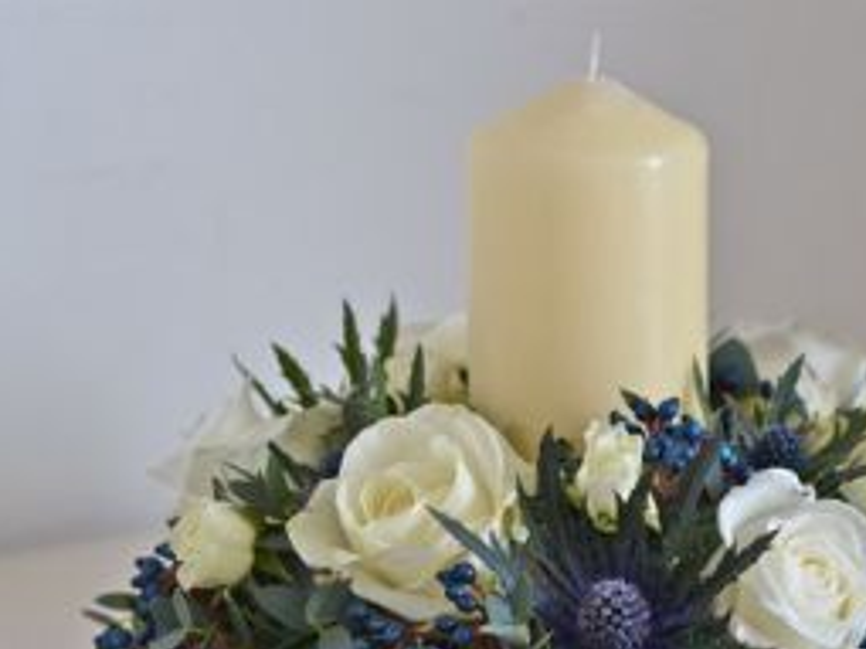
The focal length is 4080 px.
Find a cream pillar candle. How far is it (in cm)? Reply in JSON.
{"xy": [585, 259], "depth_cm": 119.9}
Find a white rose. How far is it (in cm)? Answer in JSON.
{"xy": [402, 504], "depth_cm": 114.7}
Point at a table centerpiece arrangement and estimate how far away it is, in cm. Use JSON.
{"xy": [606, 606], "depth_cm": 112.3}
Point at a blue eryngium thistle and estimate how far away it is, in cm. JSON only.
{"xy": [633, 582], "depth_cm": 113.2}
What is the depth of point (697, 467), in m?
1.142
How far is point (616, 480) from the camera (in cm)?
114.8
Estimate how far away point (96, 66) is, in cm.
151.3
